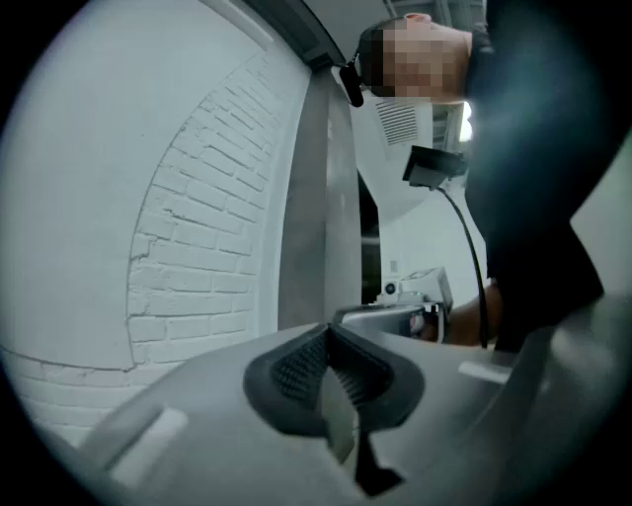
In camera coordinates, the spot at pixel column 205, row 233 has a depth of 0.38m.
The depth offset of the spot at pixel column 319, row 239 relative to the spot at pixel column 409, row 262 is -2.13m.
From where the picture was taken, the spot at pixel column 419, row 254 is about 2.56m away.
